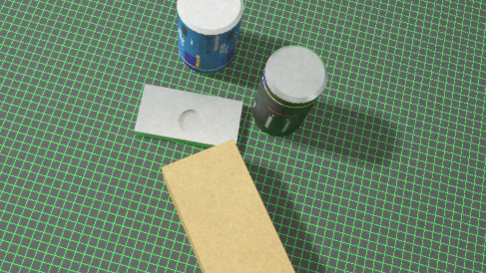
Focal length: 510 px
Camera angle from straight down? 19 degrees.
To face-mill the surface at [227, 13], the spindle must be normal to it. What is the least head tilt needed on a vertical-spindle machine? 0 degrees.
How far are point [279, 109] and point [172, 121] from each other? 14.1 centimeters.
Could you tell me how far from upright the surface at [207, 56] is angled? 0 degrees.
